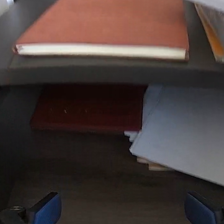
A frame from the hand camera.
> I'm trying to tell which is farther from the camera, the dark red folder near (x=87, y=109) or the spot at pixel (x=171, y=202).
dark red folder near (x=87, y=109)
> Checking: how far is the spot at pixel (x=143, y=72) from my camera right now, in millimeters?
171
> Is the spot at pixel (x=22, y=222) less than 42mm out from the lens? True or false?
False
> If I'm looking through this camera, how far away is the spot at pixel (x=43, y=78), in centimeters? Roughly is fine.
18
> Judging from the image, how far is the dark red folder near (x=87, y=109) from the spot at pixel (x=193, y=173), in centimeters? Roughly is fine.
15
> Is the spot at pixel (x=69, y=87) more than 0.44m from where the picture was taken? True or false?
False
